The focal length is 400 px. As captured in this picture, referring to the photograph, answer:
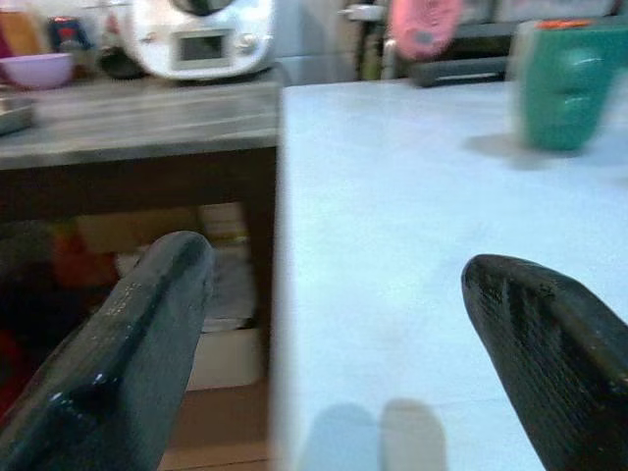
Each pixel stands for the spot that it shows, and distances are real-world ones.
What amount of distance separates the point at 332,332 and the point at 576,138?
0.290m

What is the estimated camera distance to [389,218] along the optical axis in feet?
0.845

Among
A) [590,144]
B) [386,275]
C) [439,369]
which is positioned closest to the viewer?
[439,369]

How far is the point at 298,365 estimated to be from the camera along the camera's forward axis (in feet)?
0.496

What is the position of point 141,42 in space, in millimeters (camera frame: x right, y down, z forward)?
(-351, -384, 796)

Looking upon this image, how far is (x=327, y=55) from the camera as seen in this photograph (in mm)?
1103

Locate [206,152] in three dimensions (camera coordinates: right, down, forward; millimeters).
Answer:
(-132, -97, 476)

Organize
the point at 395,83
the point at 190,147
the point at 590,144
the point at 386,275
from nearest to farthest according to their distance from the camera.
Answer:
the point at 386,275 < the point at 590,144 < the point at 190,147 < the point at 395,83

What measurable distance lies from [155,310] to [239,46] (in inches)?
32.46

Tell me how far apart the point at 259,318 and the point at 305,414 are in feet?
1.778

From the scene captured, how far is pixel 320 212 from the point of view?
0.890 feet

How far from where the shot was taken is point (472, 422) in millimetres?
127

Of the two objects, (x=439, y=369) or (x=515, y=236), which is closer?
(x=439, y=369)

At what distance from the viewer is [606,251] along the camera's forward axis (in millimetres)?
210

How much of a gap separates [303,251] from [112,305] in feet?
0.530

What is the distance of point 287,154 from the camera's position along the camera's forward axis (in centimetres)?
39.5

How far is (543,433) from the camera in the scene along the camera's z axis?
0.071m

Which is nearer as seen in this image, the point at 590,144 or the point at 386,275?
the point at 386,275

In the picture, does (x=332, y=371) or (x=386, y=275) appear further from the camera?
(x=386, y=275)

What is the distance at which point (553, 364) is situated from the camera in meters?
0.068

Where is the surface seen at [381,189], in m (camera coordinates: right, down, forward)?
(0.048, -0.033, 0.300)

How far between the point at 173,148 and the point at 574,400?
18.58 inches
